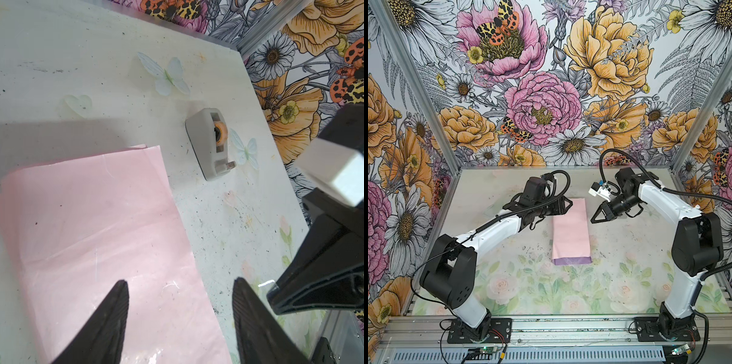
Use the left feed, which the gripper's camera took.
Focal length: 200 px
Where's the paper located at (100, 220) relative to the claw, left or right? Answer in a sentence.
With the gripper as reference, the paper located at (100, 220) sits to the left.
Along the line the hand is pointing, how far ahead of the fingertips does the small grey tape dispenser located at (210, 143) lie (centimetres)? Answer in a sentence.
The fingertips would draw even with the small grey tape dispenser located at (210, 143) after a forward move of 28.1 centimetres.
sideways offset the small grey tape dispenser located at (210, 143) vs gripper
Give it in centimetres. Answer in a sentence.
In the left-right direction, the small grey tape dispenser located at (210, 143) is displaced from the claw by 5.4 centimetres to the right.
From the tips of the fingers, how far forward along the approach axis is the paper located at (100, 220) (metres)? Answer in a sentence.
To be level with the paper located at (100, 220), the gripper must still advance 0.077 metres.
